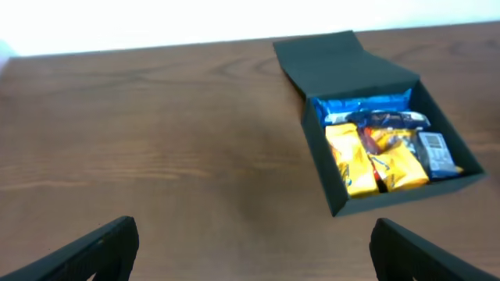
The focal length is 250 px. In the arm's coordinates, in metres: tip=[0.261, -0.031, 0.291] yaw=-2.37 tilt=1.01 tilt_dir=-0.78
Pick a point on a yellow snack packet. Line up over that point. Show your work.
Yellow snack packet: at (355, 166)
Spot straight below the gripper: (256, 278)
Gap right in the picture ≈ 0.140 m
Gap up in the picture ≈ 0.136 m
Picture right, in the arm's axes = (cos(yaw), sin(yaw)) = (cos(-2.37), sin(-2.37)) = (-0.717, -0.697)
Picture up, in the arm's axes = (-sin(yaw), cos(yaw)) = (0.697, -0.717)
Move = gap right × picture right + gap up × picture up = 0.140 × (-0.717, -0.697) + 0.136 × (0.697, -0.717) = (-0.006, -0.195) m
Goal = tip + move = (0.261, -0.031) + (-0.006, -0.195) = (0.255, -0.226) m
Distance to move = √((-0.006)² + (-0.195)²) = 0.195 m
Lined up before the move (within 0.02 m)? 0.195 ≥ 0.02, so no
